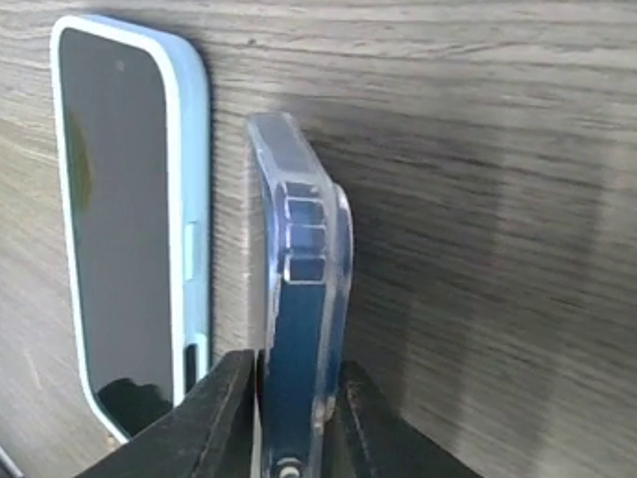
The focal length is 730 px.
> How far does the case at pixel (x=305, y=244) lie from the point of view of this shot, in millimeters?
110 mm.
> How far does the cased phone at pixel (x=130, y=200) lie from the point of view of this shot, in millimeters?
219 mm.
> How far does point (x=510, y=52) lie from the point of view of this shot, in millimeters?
127 mm.
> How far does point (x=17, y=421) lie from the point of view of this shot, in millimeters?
420 mm.
